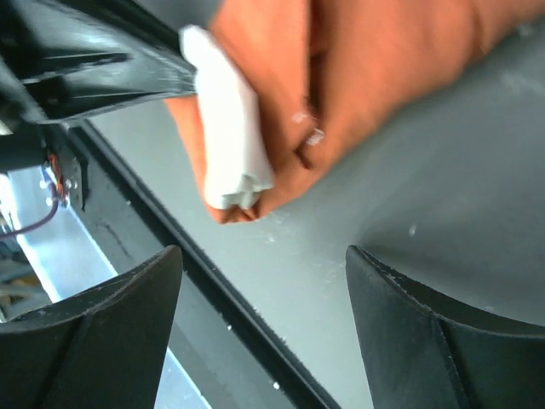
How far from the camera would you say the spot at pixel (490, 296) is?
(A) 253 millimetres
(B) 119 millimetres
(B)
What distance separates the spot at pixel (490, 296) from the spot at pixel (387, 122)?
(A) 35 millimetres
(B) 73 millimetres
(B)
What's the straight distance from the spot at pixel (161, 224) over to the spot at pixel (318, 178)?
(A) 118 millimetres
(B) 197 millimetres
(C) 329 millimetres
(B)
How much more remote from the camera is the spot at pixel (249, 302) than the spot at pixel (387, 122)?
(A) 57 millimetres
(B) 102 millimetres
(B)
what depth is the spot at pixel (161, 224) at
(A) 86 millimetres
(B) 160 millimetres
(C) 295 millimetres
(C)
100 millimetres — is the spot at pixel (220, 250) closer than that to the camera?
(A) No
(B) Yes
(A)
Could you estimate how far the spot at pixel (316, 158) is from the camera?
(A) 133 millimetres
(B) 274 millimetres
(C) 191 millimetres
(A)
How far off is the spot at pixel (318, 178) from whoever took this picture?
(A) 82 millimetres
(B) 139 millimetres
(B)
